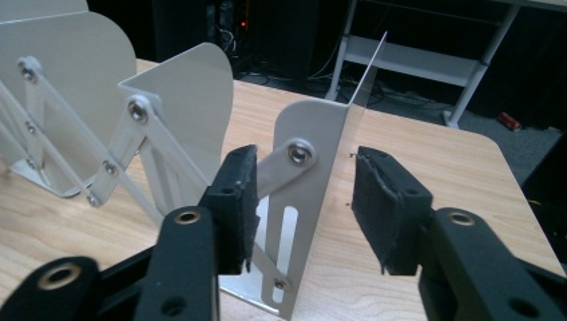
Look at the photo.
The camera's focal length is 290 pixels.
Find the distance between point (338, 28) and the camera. approximately 172.7 centimeters
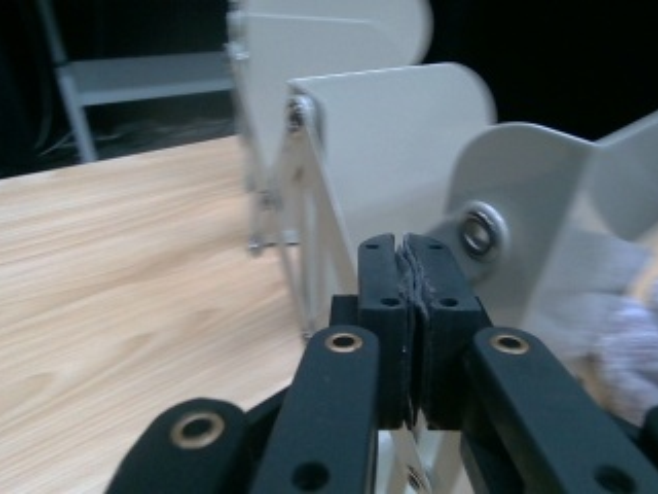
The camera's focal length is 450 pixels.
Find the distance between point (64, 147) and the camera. approximately 167.0 centimeters
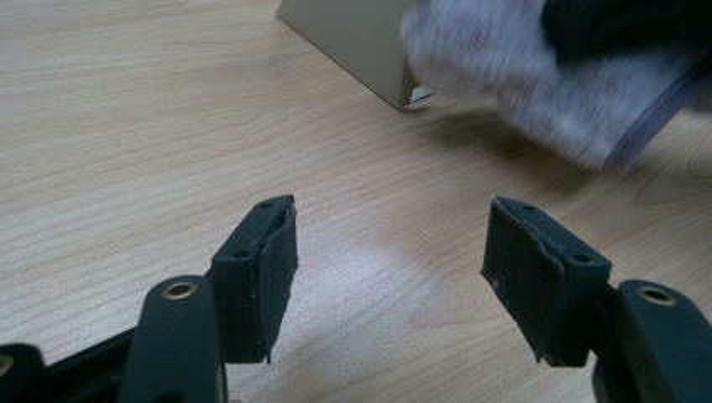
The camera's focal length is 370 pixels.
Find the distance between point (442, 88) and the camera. approximately 15.0 centimeters
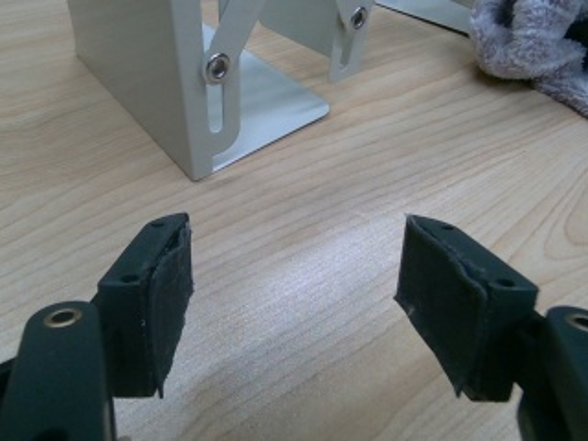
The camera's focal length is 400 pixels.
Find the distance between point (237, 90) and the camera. approximately 15.7 centimeters
